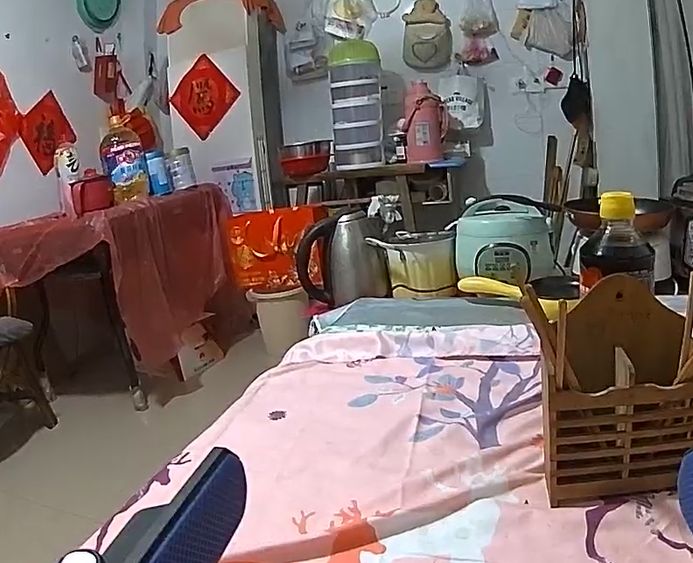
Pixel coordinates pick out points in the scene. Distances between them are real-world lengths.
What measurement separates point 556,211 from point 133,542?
3.711 ft

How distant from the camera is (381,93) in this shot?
236.1 cm

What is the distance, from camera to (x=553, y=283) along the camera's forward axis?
96.2cm

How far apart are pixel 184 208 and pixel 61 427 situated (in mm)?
1007

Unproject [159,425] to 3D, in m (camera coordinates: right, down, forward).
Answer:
(-0.705, 0.510, 1.854)

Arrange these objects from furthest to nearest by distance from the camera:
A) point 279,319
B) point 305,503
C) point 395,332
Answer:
point 279,319 → point 395,332 → point 305,503

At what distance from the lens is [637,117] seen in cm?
212.2

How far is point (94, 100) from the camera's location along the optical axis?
2762 mm

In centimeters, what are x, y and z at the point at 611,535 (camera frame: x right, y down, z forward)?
(21.1, 21.3, 37.1)

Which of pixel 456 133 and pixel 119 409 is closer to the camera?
pixel 119 409

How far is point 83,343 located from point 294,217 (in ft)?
4.24

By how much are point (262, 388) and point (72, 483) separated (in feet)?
3.89

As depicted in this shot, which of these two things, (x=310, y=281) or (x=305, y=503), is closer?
(x=305, y=503)

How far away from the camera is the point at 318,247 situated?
4.260 feet

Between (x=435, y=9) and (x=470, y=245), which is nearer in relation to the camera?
(x=470, y=245)

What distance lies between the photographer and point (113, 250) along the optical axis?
66.15 inches

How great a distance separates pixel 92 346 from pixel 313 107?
1.69 meters

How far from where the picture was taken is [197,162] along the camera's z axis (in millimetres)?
2703

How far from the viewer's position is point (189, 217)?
2.13 meters

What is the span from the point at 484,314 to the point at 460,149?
1.67 m

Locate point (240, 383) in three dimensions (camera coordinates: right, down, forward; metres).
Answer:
(-0.438, 0.402, 2.124)

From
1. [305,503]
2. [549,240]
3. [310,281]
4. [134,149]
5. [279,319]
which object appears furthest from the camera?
[279,319]

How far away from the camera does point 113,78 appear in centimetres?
284.2
